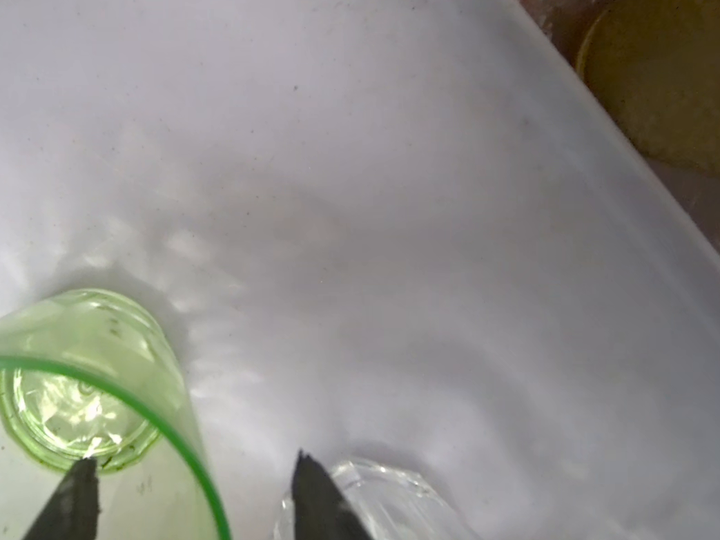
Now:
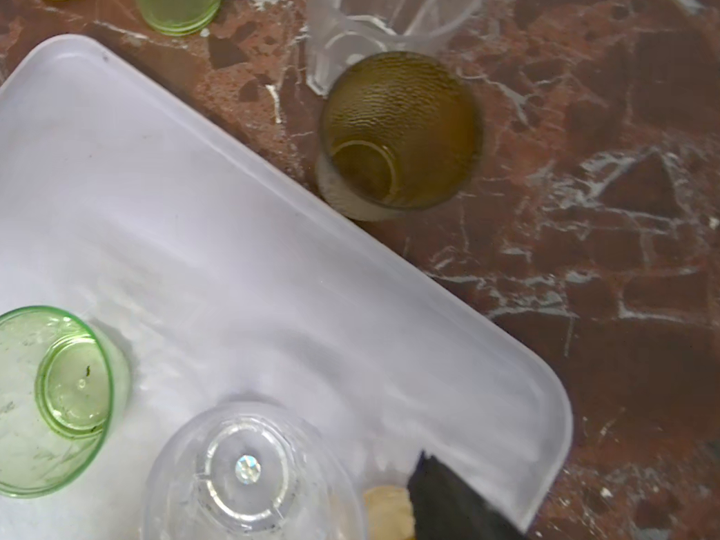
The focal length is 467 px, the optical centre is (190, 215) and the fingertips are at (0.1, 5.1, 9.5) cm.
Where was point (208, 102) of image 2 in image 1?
out of view
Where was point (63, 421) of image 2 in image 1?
[49, 438]
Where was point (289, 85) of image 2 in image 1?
out of view
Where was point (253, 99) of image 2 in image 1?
out of view
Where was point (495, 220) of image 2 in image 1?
out of view
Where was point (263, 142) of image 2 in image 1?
out of view
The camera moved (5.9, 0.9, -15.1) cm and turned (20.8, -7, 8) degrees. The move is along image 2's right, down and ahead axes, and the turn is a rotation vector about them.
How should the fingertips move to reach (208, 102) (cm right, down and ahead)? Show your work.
In image 1: out of view, so can't triangulate
Depth ≈ 31.7 cm
Right of the camera ≈ 1.2 cm
Down from the camera ≈ -7.1 cm
From the fingertips = (right, down, depth) - fingertips = (1.2, -7.1, 31.7) - (0.1, 5.1, 9.5) = (1.1, -12.2, 22.2) cm
Between the fingers? no
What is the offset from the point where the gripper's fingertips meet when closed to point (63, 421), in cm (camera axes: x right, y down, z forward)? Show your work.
In image 1: (49, 438)
Lens distortion: small
With the camera's turn undone = (49, 438) rotated by (-20.8, 7, -8) degrees = (131, 712)
Parallax in y = 712 - 421 = 291 px
Pixels from centre = 712 - 215 = 497 px
Depth = (focal length × move down - pixels from centre × move ahead) / parallax = (467 × 0.9 - 497 × (-15.1)) / 291 = (420.3 - (-7504.7)) / 291 = 7925 / 291 = 27.2 cm
Right of the camera ≈ -7.4 cm
Down from the camera ≈ 11.2 cm
From the fingertips = (right, down, depth) - fingertips = (-7.4, 11.2, 27.2) - (0.1, 5.1, 9.5) = (-7.5, 6.1, 17.7) cm
Between the fingers? no
